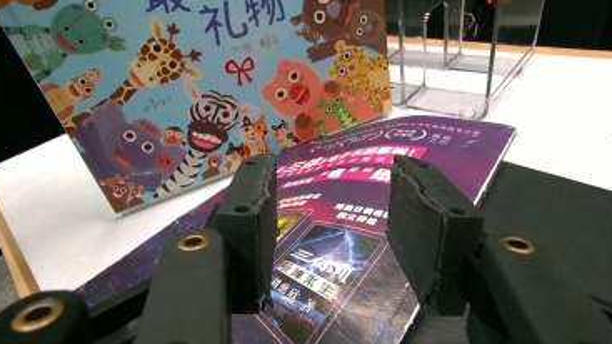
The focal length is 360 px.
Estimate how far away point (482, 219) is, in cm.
7.1
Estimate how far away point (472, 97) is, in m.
0.353
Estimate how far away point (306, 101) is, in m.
0.314
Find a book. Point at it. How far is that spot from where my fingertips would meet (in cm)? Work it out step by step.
Where the fingertips would meet: pixel (332, 199), depth ≈ 11.2 cm
Book: pixel (197, 69), depth ≈ 27.2 cm
Ahead = object depth - fingertip depth = 27.2 - 11.2 = 16.0 cm
Right of the fingertips ≈ -8.9 cm
Down from the fingertips ≈ -8.6 cm
Distance = sqrt(ahead^2 + right^2 + down^2) = sqrt(16.0^2 + (-8.9)^2 + (-8.6)^2) = 20.2 cm
